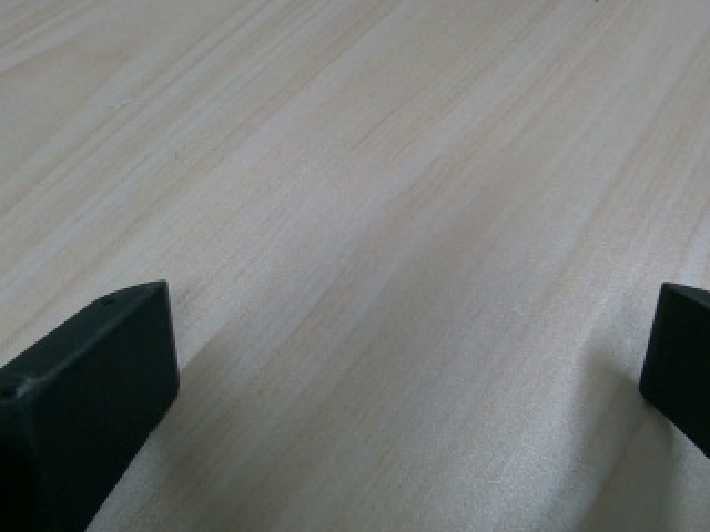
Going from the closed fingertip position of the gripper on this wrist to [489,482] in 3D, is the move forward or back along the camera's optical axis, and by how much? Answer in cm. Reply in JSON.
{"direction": "back", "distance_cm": 2.3}

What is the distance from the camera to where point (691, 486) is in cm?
9.0

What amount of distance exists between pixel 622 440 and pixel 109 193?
129mm

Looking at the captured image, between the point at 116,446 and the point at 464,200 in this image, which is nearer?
the point at 116,446

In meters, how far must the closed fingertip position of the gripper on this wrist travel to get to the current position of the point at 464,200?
0.029

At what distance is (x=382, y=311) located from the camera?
4.19 inches

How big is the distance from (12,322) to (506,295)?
10.9 centimetres

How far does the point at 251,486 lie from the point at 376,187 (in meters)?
0.073

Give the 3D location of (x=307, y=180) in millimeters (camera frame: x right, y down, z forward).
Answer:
(-12, -22, 122)

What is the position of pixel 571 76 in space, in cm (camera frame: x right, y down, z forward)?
(6.3, -5.5, 13.8)

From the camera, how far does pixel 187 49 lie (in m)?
0.144

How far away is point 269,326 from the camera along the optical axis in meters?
0.105

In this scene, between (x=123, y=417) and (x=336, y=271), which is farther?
(x=336, y=271)

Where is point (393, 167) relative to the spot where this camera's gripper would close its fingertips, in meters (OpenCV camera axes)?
(-0.002, -0.033, 0.011)

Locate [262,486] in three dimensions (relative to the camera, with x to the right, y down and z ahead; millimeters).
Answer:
(-17, 42, 91)

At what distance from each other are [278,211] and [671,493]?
101 mm

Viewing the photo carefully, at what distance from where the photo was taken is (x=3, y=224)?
0.385ft

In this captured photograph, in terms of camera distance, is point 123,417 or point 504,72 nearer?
point 123,417

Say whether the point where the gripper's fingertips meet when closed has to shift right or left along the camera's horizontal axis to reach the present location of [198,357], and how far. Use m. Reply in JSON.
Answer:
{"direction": "left", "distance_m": 0.045}

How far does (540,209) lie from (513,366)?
0.041 m

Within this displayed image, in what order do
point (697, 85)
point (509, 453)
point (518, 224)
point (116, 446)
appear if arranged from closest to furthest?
point (116, 446)
point (509, 453)
point (518, 224)
point (697, 85)

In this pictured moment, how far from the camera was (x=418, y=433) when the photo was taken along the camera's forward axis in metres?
0.095

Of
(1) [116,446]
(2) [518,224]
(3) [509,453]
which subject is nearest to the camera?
(1) [116,446]

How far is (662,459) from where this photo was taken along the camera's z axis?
0.092m

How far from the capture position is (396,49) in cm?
14.3

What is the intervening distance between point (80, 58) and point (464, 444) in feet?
0.489

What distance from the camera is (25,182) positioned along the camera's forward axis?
123 mm
